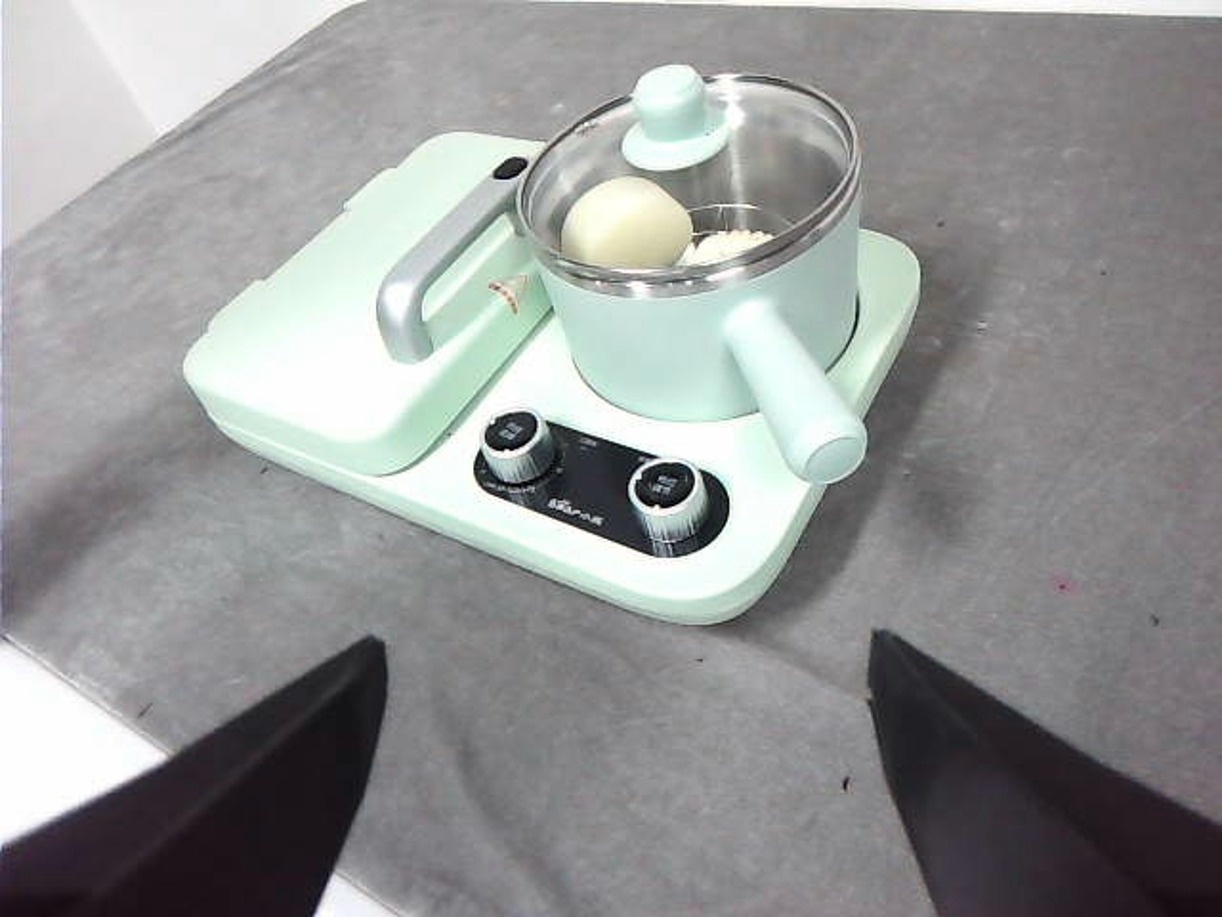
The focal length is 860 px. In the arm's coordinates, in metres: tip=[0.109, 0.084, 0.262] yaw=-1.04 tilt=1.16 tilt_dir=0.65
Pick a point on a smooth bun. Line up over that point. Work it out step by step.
Smooth bun: at (625, 224)
Going straight down, the gripper lands: below the image
Offset right in the image ≈ -0.030 m
Offset up in the image ≈ 0.311 m
Image right, in the arm's axes = (cos(yaw), sin(yaw)) = (cos(-1.04), sin(-1.04)) = (0.506, -0.862)
Image up, in the arm's axes = (-sin(yaw), cos(yaw)) = (0.862, 0.506)
Move = offset right * image right + offset up * image up = -0.030 * (0.506, -0.862) + 0.311 * (0.862, 0.506) = (0.253, 0.183) m
Goal = tip + move = (0.109, 0.084) + (0.253, 0.183) = (0.362, 0.267) m
Distance to move = sqrt(0.253^2 + 0.183^2) = 0.312 m
Lined up before the move (within 0.02 m)? 0.312 >= 0.02, so no
